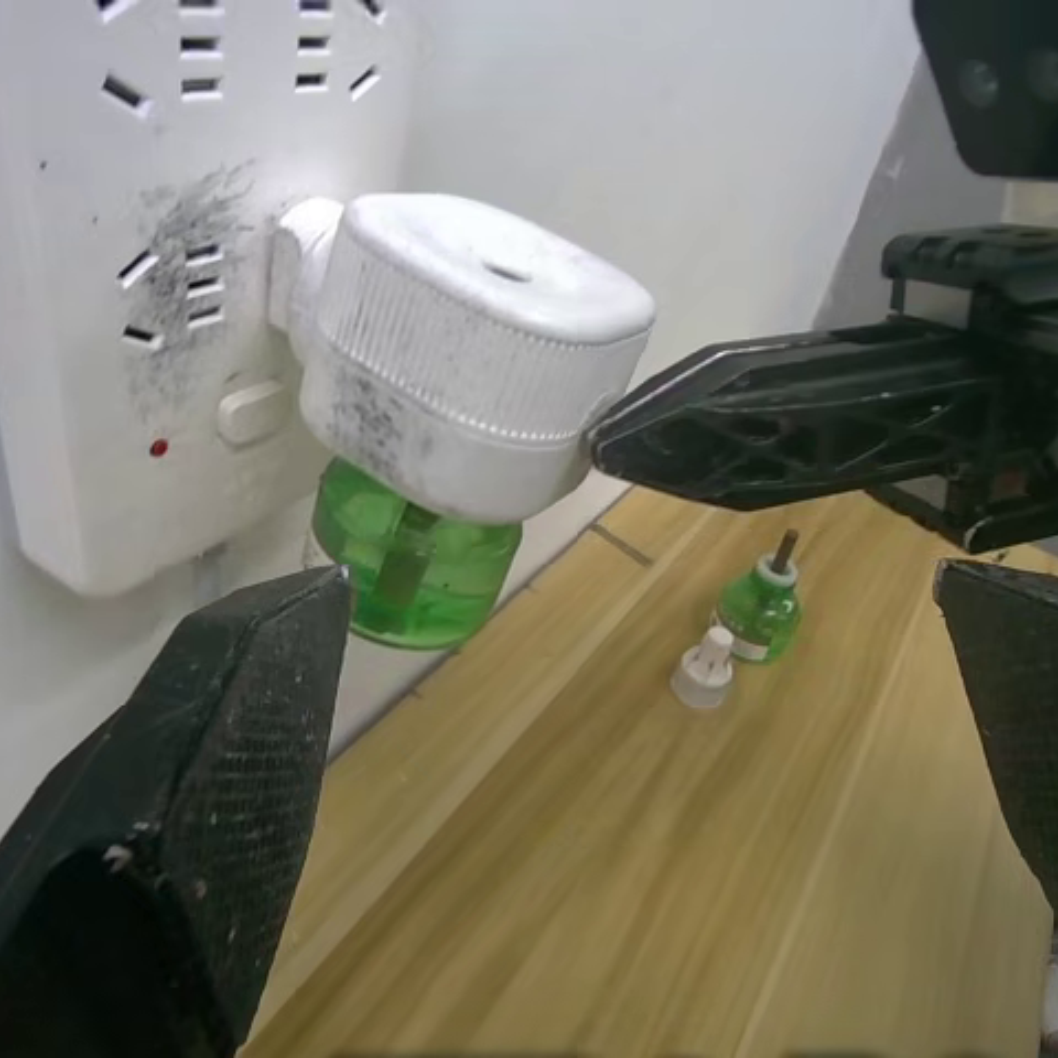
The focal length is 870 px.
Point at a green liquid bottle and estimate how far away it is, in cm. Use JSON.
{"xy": [411, 560], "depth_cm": 13.7}
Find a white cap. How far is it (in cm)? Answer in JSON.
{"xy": [704, 668], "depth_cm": 42.3}
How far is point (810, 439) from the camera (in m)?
0.14
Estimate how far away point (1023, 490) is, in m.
0.16
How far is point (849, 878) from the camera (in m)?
0.38
